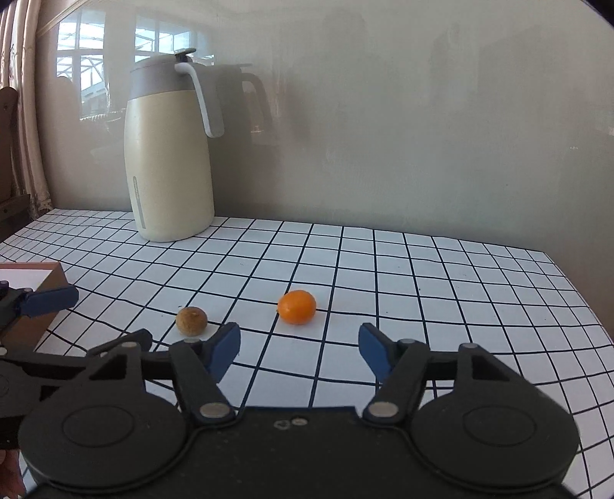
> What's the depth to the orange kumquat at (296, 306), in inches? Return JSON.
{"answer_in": 9.6}
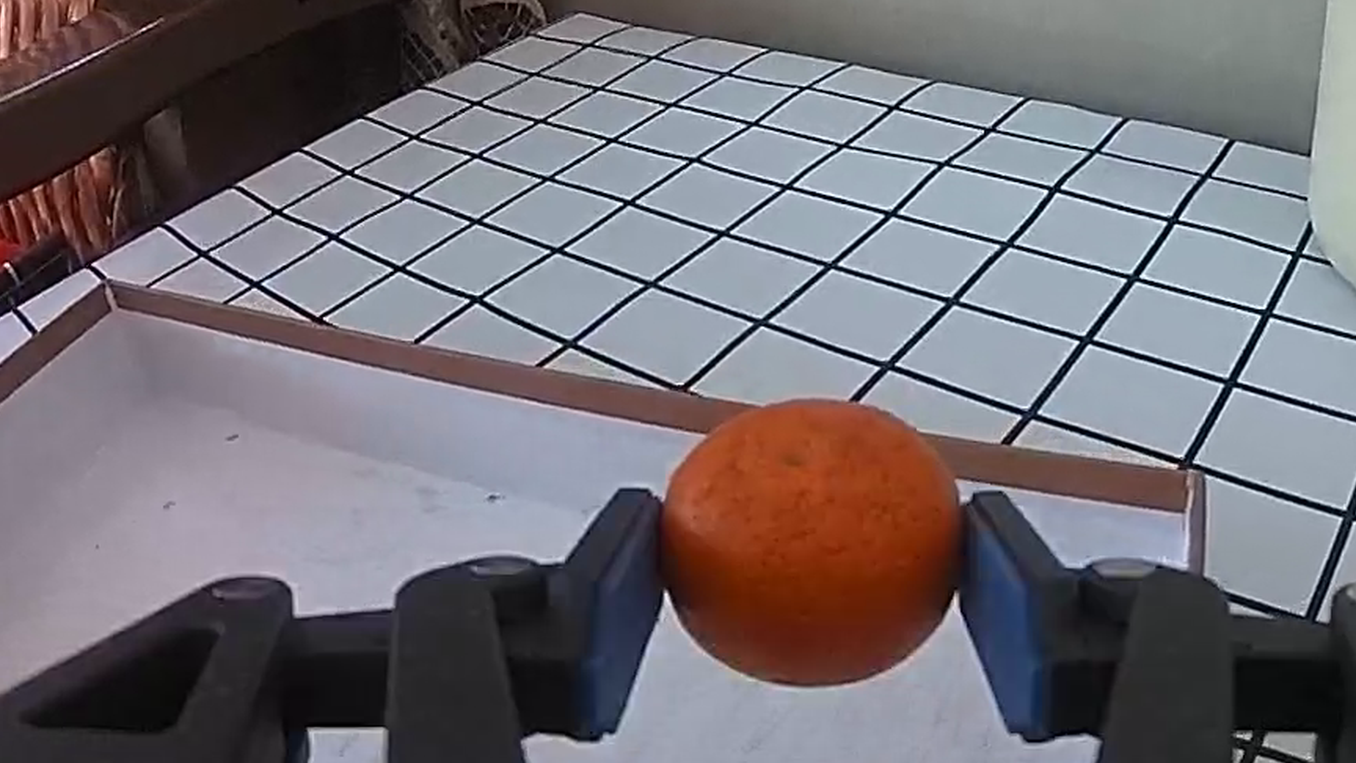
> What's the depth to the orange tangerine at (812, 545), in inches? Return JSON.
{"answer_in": 4.8}
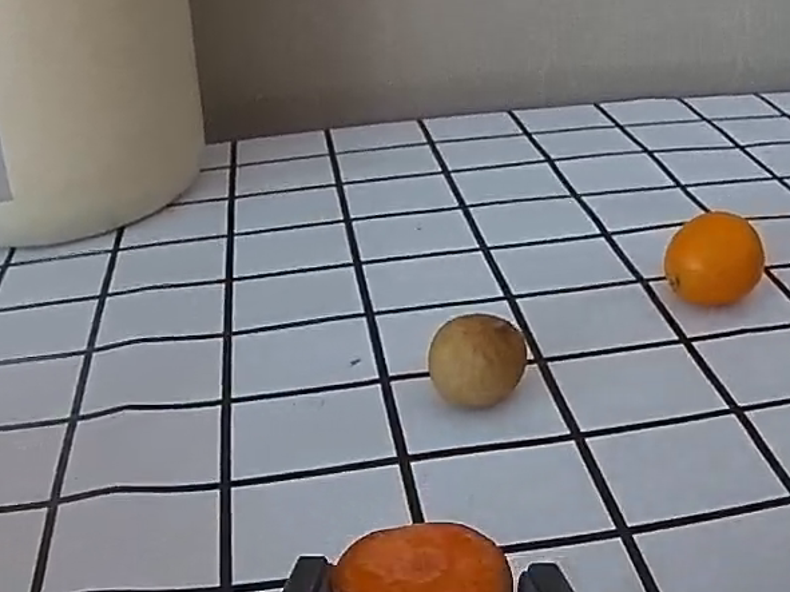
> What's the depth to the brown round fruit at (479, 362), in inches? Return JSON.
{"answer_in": 10.6}
